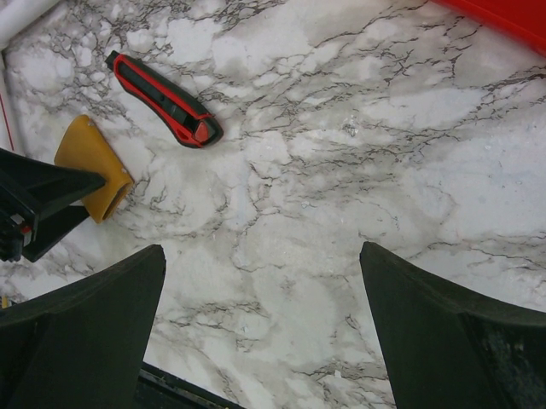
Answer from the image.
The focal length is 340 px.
does the gripper's pointing line pass within 5 cm of the red-and-black utility knife at (194, 127)
Format: JSON
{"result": false}
How far does the hand have to reach forward to get level with the red-and-black utility knife at (194, 127)? Use cm. Format: JSON
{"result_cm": 17.0}
